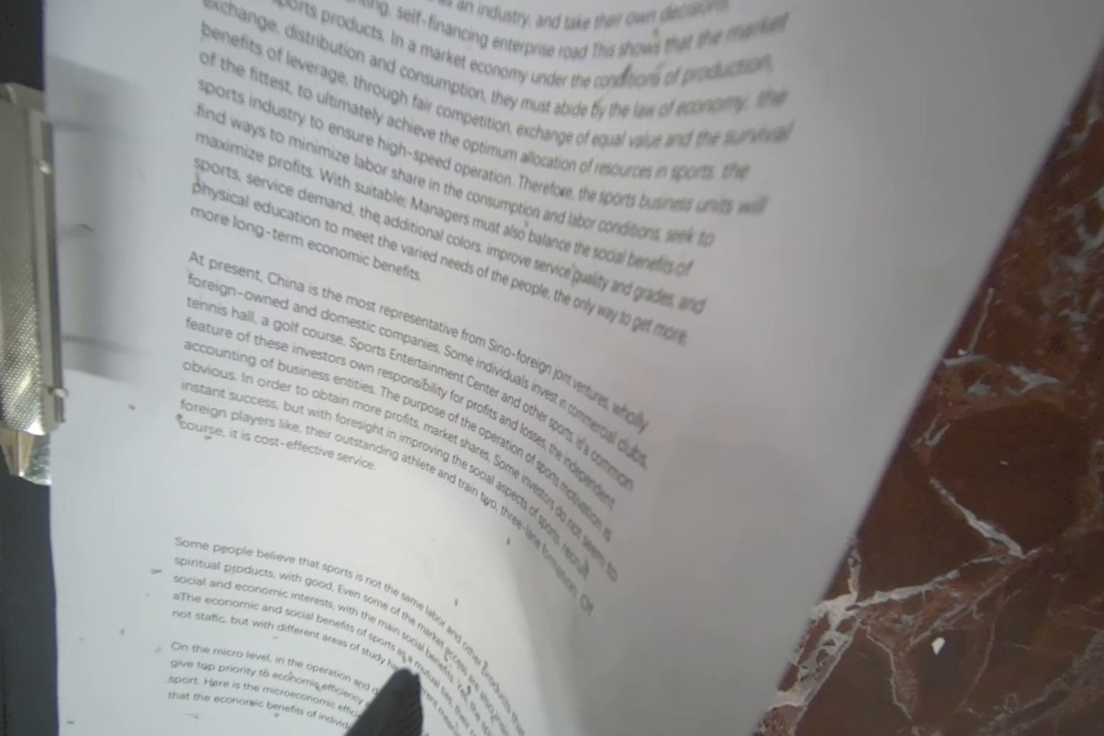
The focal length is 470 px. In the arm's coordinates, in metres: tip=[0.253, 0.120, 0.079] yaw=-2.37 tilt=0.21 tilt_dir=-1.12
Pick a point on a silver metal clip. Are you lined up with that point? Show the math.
Silver metal clip: at (0, 132)
Spot straight below the gripper: (524, 527)
Gap right in the image ≈ -0.108 m
Gap up in the image ≈ 0.102 m
Image right, in the arm's axes = (cos(yaw), sin(yaw)) = (cos(-2.37), sin(-2.37)) = (-0.717, -0.697)
Image up, in the arm's axes = (-sin(yaw), cos(yaw)) = (0.697, -0.717)
Move = gap right * image right + gap up * image up = -0.108 * (-0.717, -0.697) + 0.102 * (0.697, -0.717) = (0.149, 0.002) m
Target = tip + move = (0.253, 0.120) + (0.149, 0.002) = (0.402, 0.122) m
Length of the move = sqrt(0.149^2 + 0.002^2) = 0.149 m
Lined up (within 0.02 m)? 0.149 >= 0.02, so no
